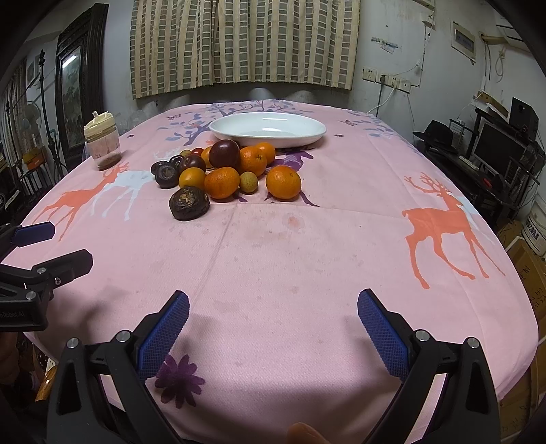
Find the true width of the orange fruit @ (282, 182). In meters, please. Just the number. 0.043
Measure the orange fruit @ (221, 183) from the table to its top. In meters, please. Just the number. 0.032
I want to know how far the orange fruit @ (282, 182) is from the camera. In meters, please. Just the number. 0.236
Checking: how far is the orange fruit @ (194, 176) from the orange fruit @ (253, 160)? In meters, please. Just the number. 0.080
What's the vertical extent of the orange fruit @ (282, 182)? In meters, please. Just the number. 0.029
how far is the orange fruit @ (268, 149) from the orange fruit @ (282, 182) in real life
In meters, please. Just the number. 0.098
